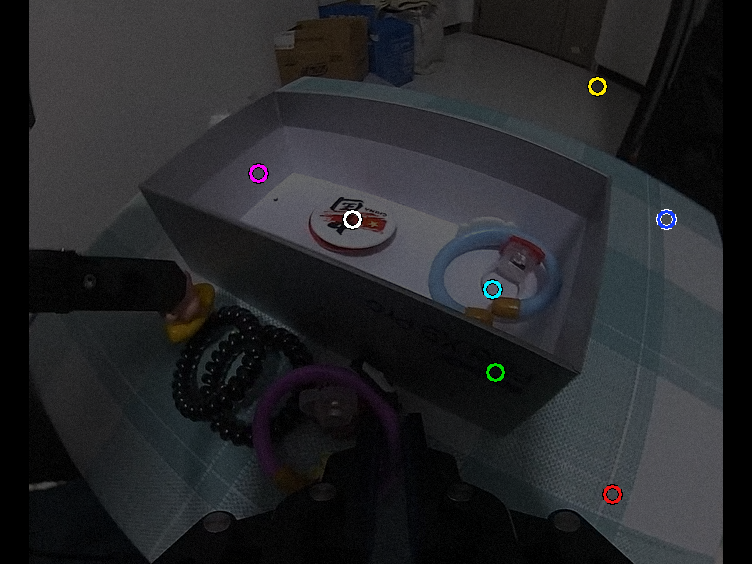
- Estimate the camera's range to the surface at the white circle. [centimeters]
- About 16.7 cm.
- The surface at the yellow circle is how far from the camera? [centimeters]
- About 144.6 cm.
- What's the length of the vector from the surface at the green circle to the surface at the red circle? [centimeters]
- About 8.6 cm.
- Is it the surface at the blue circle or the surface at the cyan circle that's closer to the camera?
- The surface at the cyan circle.
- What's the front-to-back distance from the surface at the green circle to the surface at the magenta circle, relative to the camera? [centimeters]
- About 11.1 cm.
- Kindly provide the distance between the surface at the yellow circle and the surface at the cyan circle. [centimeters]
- About 209.9 cm.
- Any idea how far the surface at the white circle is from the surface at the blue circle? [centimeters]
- About 22.6 cm.
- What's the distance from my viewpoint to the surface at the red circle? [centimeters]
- About 9.3 cm.
